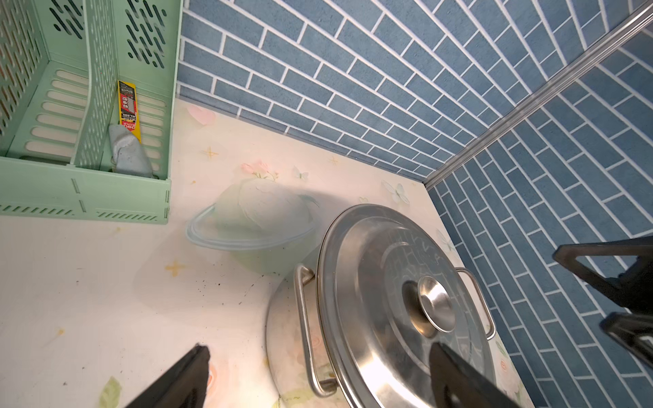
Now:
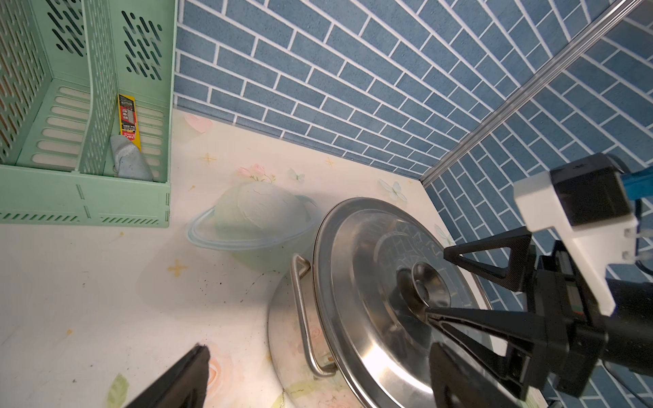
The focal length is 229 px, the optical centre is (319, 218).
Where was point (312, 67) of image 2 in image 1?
[321, 63]
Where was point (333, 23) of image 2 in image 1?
[345, 18]
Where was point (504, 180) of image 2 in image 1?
[508, 188]
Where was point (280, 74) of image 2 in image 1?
[287, 68]
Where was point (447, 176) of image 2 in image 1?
[450, 180]
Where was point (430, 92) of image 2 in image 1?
[440, 95]
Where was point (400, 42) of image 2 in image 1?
[413, 41]
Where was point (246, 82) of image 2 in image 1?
[252, 74]
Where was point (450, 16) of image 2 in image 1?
[467, 17]
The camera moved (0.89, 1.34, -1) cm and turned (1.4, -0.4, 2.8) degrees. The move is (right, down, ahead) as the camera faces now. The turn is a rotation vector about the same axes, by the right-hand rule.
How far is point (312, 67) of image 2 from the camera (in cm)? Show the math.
Same point in image 1: (321, 63)
Lens distortion: small, but non-square pixels can throw off triangulation
Depth ≈ 49.8 cm
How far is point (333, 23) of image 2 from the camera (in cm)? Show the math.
Same point in image 1: (345, 18)
Lens distortion: small, but non-square pixels can throw off triangulation
Depth ≈ 44.2 cm
